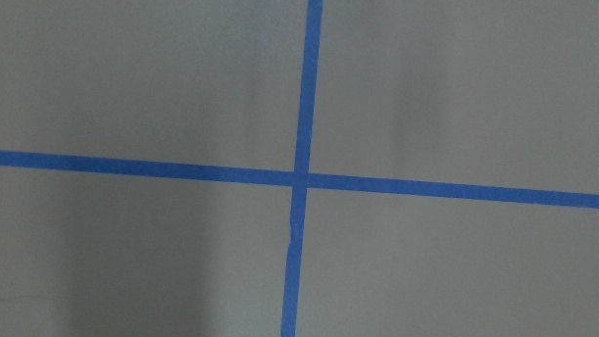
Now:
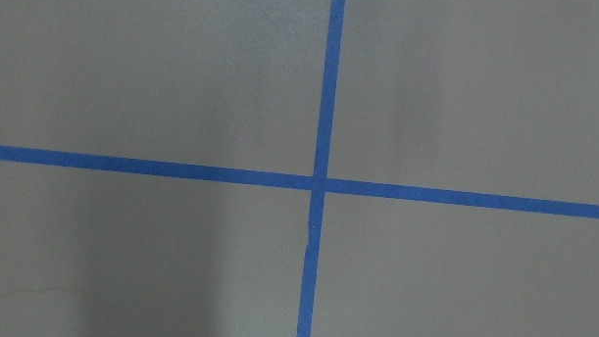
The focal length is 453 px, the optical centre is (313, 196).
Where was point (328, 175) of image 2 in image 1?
[310, 170]
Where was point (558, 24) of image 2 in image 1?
[554, 2]
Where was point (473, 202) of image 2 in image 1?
[464, 195]
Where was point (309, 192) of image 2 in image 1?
[290, 188]
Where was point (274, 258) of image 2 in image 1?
[256, 258]
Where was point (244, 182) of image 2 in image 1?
[222, 179]
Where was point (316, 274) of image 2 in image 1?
[299, 274]
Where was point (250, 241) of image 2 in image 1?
[229, 241]
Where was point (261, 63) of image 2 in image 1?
[236, 52]
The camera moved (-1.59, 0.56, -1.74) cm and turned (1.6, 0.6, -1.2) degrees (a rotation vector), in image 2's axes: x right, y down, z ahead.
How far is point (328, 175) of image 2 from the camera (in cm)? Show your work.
Same point in image 1: (310, 170)
Lens distortion: small
Corrected for the turn = (310, 170) rotated by (-1.6, -0.6, 1.2) degrees = (306, 183)
Shift in x = 306 - 328 = -22 px
Pixels from centre = 306 - 313 = -7 px
Depth = (focal length × move right - pixels from centre × move ahead) / shift = (453 × (-1.59) - (-7) × (-1.74)) / (-22) = (-720.27 - 12.18) / (-22) = -732.45 / (-22) = 33.3 cm
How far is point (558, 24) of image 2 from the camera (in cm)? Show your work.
Same point in image 1: (554, 2)
Lens distortion: small
Corrected for the turn = (554, 2) rotated by (-1.6, -0.6, 1.2) degrees = (549, 23)
Shift in x = 549 - 558 = -9 px, too small to triangulate
Depth ≈ 33.6 cm
